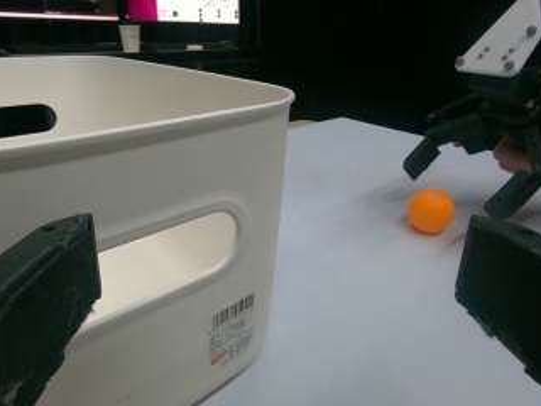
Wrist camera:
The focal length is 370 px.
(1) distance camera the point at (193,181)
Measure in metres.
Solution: 0.13
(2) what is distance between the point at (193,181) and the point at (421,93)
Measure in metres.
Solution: 1.04
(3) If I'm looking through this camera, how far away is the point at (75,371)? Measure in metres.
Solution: 0.12
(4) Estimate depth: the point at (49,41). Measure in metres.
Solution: 1.28
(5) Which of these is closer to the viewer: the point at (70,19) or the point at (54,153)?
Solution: point at (54,153)
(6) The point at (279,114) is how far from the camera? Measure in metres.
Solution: 0.15
